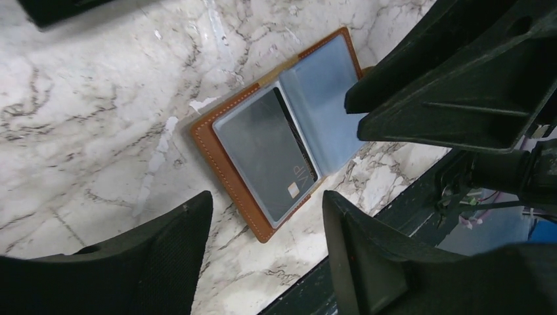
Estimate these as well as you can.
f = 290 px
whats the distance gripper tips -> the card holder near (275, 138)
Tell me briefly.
About 65 mm.
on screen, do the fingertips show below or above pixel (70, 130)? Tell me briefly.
The fingertips appear below pixel (70, 130) in the picture.
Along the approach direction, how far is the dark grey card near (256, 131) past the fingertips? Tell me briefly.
Roughly 58 mm.
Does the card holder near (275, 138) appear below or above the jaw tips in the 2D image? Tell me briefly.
The card holder near (275, 138) appears above the jaw tips in the 2D image.
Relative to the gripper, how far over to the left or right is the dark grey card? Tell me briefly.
Looks like 9 mm to the left.
